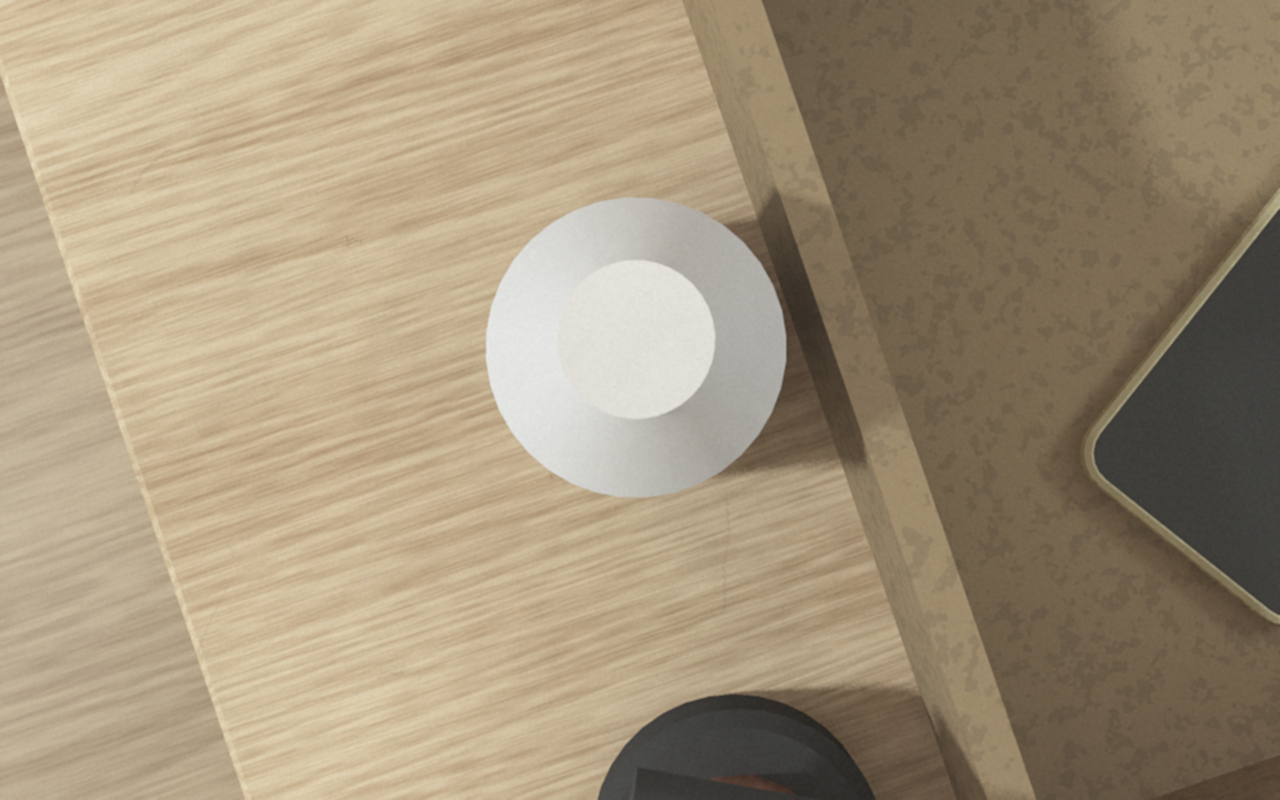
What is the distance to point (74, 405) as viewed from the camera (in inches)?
44.68

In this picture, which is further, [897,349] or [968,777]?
[897,349]

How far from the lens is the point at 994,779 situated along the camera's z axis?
0.45 m

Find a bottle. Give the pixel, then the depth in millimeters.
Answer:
(636, 347), 391 millimeters

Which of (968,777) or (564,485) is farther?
(564,485)

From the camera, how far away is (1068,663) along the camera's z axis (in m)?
0.53

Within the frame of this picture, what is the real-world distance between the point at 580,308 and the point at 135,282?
0.18 m

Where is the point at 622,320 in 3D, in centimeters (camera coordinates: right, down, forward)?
(-0.3, -1.5, 39.1)

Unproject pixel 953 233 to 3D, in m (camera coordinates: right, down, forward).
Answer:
(0.080, -0.042, 0.527)

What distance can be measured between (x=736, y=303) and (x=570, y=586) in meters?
0.13

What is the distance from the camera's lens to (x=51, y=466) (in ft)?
3.72

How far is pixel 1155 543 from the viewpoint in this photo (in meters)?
0.53

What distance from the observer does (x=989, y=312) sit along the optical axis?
1.727 feet

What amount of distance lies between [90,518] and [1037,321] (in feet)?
2.41

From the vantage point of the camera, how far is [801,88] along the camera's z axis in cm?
52.7

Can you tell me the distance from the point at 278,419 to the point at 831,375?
147 mm

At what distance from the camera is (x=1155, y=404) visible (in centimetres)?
51.8
